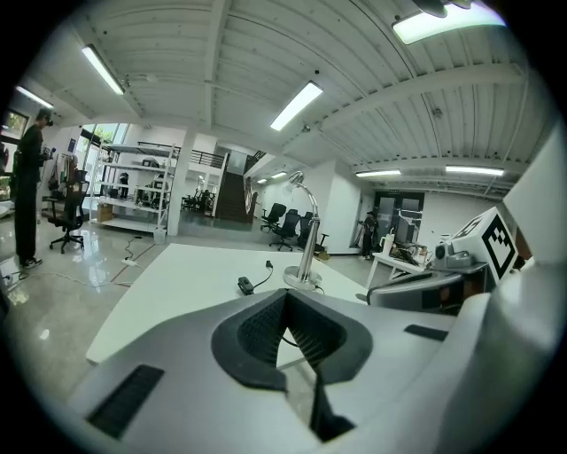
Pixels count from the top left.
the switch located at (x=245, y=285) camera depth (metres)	0.33
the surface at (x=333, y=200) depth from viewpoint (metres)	3.51
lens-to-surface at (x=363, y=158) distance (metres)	2.99
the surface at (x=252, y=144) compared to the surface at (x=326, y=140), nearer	surface at (x=326, y=140)
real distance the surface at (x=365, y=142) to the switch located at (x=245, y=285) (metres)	3.33
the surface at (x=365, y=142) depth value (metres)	2.32
